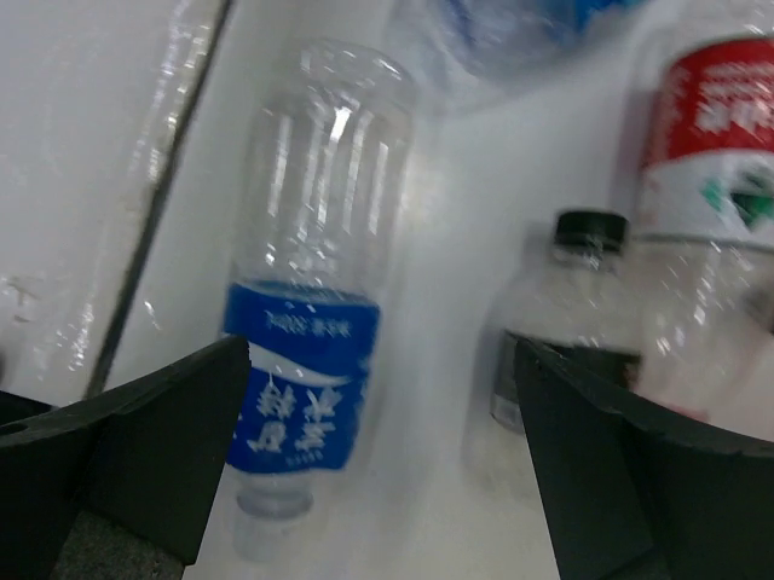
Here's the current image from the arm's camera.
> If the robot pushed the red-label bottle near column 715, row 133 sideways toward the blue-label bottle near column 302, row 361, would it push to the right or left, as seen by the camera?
left
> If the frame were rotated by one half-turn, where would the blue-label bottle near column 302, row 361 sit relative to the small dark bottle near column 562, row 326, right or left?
right
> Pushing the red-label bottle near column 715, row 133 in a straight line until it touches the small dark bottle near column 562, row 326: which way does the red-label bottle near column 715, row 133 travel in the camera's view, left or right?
left
